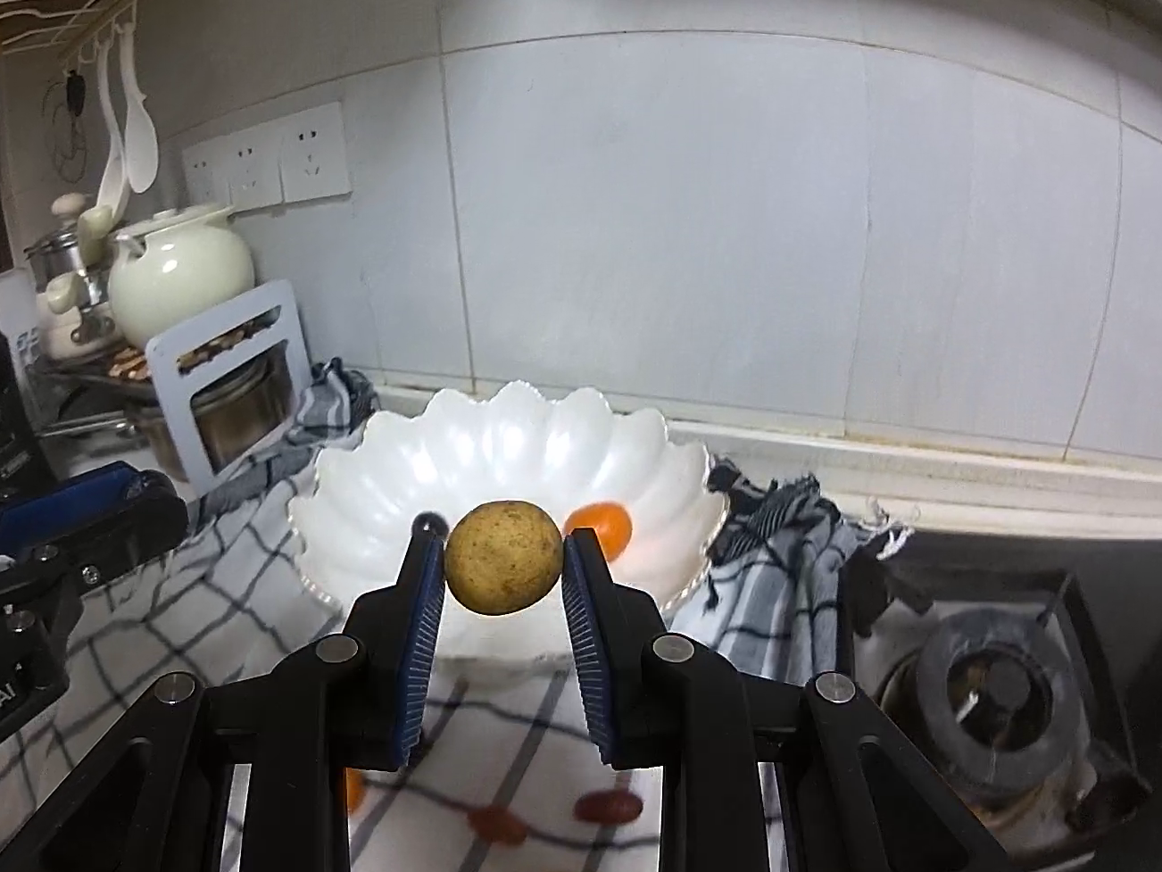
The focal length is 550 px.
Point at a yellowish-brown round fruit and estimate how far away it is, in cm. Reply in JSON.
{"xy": [506, 549], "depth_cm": 11.5}
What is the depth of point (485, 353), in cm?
50.7
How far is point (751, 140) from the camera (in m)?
0.336
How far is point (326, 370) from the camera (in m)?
0.526
